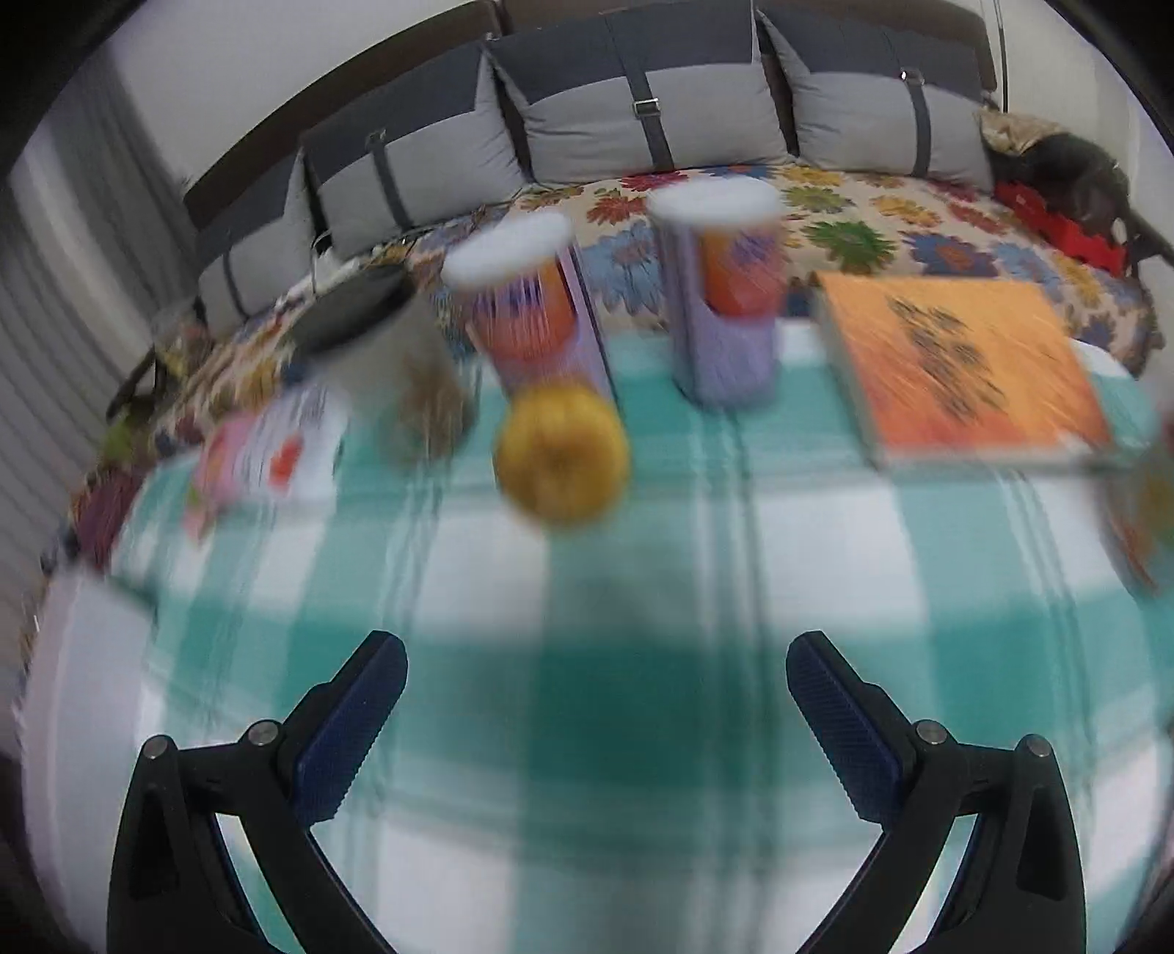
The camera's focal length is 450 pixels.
Prompt: If the book at pixel (955, 369) were turned to face the dark strap at pixel (376, 144), would it be facing to the left or right in the photo?
1) right
2) left
Response: 2) left

Prompt: Wiping the photo from its left edge toward its right edge, which gets reached sooner, the book at pixel (955, 369) or the dark strap at pixel (376, 144)?
1) the dark strap
2) the book
Response: 1) the dark strap

Prompt: If this were one lens of a stereo pair, which would show the smaller disparity between left and right images: the dark strap at pixel (376, 144) or the book at pixel (955, 369)?
1) the book
2) the dark strap
Response: 2) the dark strap

